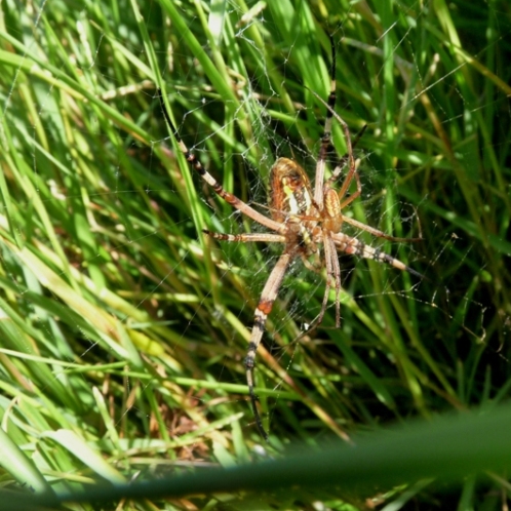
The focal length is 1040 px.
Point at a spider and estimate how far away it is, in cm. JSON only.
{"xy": [300, 222], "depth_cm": 15.9}
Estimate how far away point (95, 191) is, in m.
0.152
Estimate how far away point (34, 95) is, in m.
0.150
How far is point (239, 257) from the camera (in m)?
0.156
